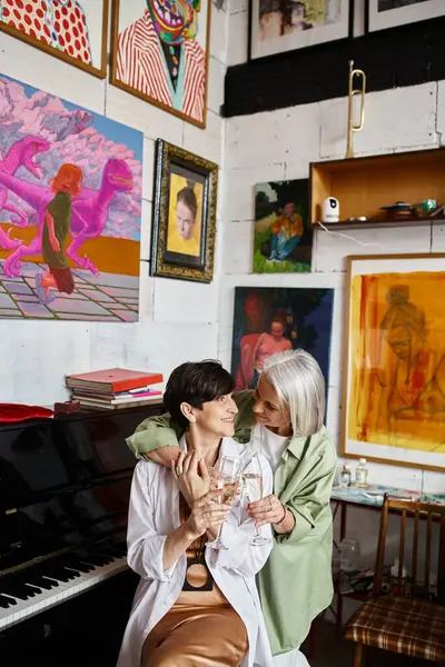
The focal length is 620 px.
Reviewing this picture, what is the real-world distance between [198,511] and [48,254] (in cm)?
151

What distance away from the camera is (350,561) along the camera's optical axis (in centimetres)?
353

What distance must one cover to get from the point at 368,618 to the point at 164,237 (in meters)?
2.20

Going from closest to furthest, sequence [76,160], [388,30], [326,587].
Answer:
[326,587], [76,160], [388,30]

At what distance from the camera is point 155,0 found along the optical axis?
11.3 ft

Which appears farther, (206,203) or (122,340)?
(206,203)

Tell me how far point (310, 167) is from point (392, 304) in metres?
0.89

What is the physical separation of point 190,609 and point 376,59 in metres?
3.04

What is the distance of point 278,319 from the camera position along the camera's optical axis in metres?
3.83

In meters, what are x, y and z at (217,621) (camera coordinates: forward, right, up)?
(1.95, -0.02, -0.91)

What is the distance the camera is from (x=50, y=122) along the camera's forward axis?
2.79m

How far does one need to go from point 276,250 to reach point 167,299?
0.76 m

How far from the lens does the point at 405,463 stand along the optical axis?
3.38 metres

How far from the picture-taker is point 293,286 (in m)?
3.80

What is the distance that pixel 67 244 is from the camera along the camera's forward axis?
2900 mm

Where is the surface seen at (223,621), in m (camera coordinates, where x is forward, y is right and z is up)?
(1.95, 0.00, -0.91)

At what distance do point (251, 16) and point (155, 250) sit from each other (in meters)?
1.73

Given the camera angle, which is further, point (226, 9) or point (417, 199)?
point (226, 9)

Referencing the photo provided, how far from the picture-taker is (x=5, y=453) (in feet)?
7.09

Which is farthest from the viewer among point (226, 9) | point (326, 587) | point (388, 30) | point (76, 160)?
point (226, 9)

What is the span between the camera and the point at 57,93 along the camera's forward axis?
2846 mm

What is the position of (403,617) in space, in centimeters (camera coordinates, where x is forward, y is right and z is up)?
(269, 78, -123)

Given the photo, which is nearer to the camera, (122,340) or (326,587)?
(326,587)
